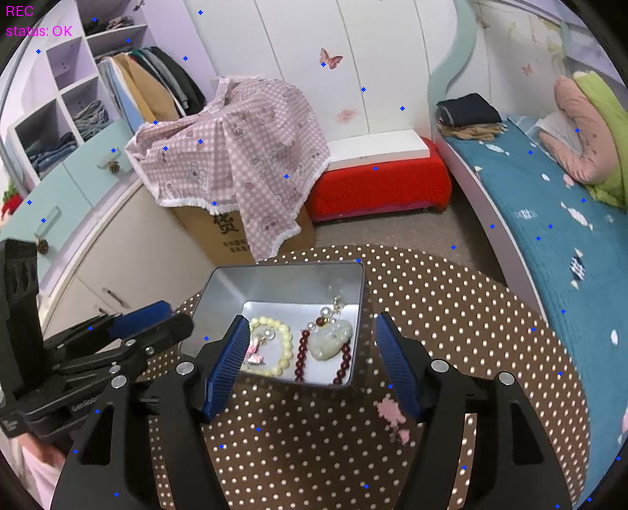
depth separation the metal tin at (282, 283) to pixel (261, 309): 1.4 in
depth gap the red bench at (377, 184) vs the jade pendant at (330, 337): 36.4 in
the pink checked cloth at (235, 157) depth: 26.1 in
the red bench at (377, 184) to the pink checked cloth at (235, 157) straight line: 28.9 in
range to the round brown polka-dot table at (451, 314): 7.6 in
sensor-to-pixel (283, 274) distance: 8.3 in
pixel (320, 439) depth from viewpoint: 6.2 in
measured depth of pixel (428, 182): 42.5 in
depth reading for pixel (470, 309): 7.5 in
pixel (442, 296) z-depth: 8.2 in
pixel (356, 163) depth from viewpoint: 43.9 in
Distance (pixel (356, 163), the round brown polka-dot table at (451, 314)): 42.1 in
